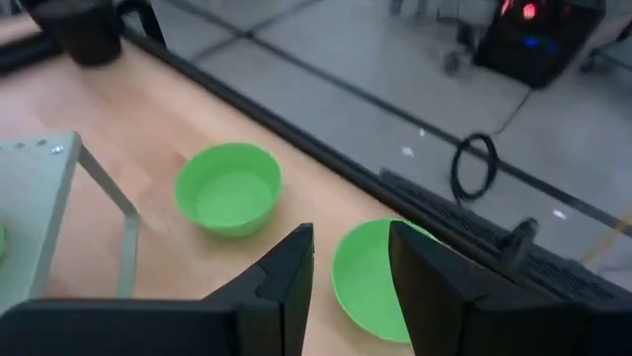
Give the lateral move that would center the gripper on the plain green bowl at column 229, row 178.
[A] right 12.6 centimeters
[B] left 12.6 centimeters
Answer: [B] left 12.6 centimeters
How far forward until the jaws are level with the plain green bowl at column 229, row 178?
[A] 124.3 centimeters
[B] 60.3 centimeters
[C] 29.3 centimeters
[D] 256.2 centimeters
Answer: [C] 29.3 centimeters
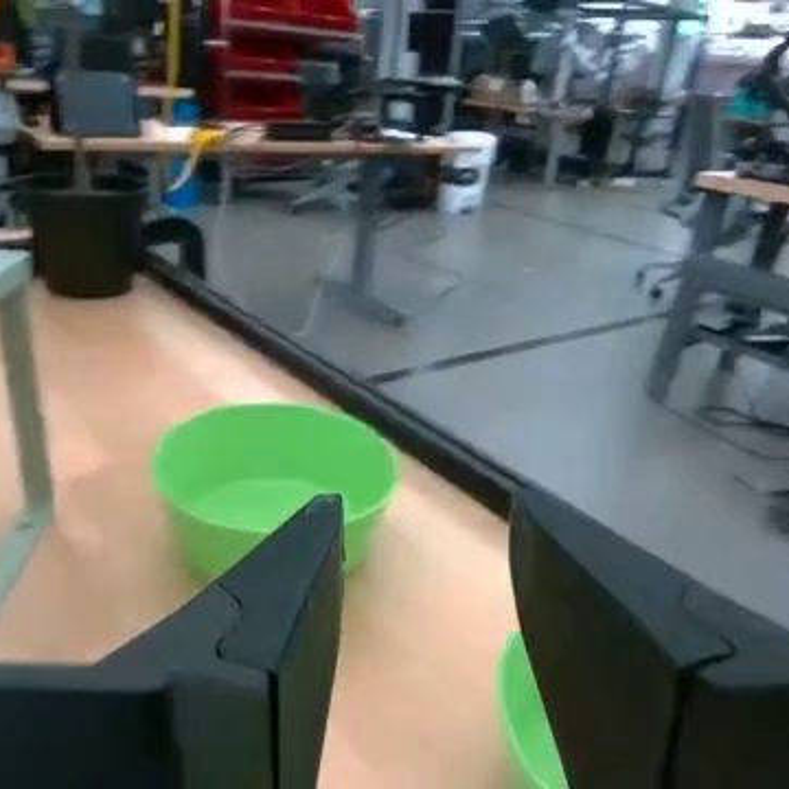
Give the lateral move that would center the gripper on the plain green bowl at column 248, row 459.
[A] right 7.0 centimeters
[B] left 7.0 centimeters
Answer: [B] left 7.0 centimeters
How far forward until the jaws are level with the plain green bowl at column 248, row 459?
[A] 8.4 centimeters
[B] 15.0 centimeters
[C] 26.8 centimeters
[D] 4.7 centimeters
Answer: [C] 26.8 centimeters
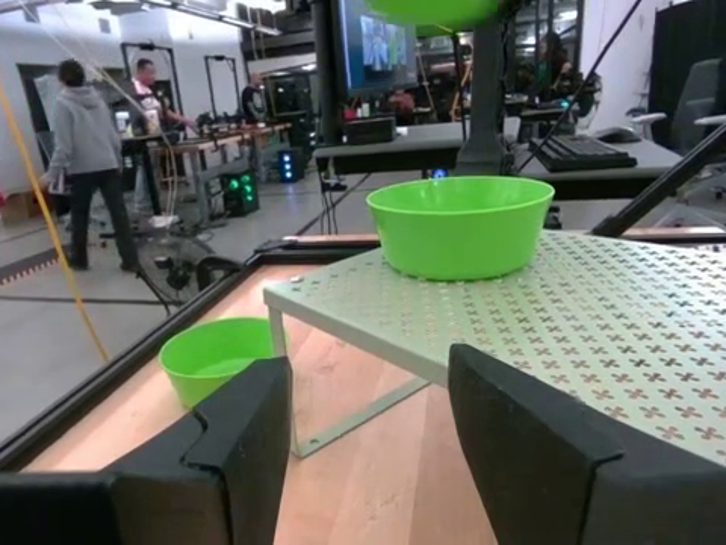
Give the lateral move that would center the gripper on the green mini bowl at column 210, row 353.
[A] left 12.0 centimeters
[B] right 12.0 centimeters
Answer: [A] left 12.0 centimeters
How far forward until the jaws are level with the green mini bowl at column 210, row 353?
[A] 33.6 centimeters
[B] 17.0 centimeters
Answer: [A] 33.6 centimeters
